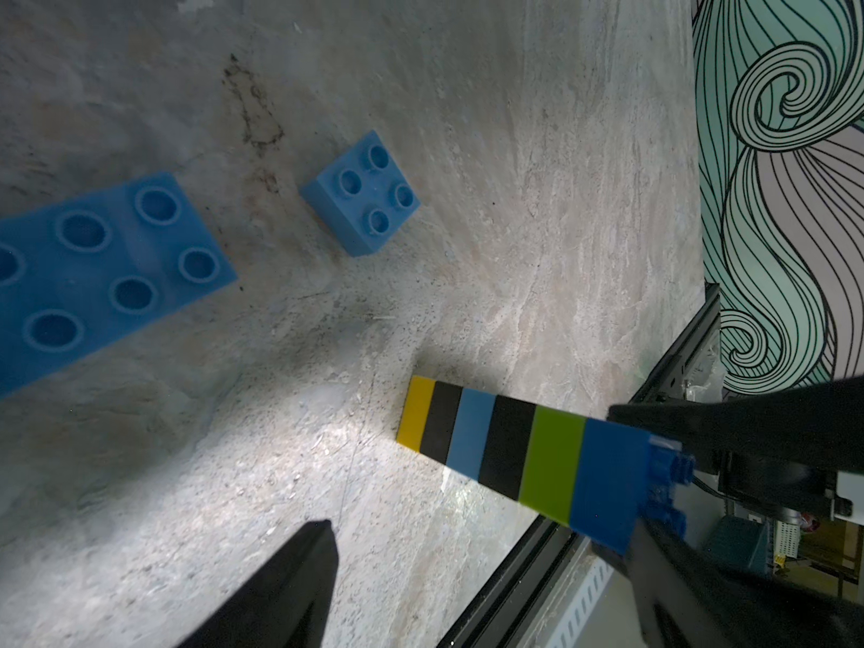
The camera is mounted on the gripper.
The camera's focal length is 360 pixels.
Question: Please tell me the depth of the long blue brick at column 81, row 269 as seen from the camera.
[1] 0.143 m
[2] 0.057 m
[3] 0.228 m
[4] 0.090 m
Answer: [4] 0.090 m

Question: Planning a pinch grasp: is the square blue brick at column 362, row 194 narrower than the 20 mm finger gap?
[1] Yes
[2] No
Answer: [2] No

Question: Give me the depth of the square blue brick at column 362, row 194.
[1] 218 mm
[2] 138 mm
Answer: [2] 138 mm

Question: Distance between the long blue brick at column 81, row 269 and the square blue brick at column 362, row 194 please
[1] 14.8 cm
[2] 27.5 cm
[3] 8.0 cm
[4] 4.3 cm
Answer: [3] 8.0 cm

